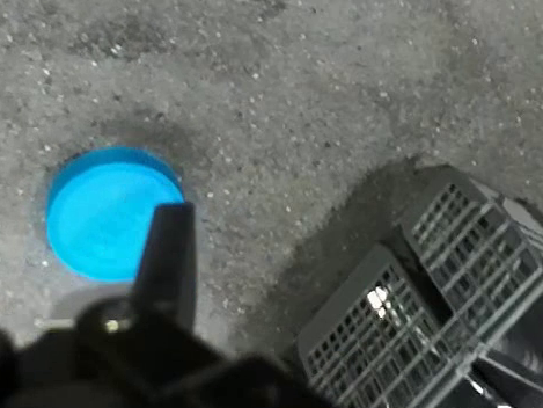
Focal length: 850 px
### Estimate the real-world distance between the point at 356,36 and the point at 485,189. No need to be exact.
111 millimetres.

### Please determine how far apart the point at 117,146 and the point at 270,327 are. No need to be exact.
157 millimetres.

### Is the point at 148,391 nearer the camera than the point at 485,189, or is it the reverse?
The point at 148,391.

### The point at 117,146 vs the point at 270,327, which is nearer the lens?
The point at 117,146.

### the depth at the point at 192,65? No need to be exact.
425 millimetres.

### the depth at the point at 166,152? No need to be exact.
448 millimetres.

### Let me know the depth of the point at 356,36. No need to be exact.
437 millimetres.

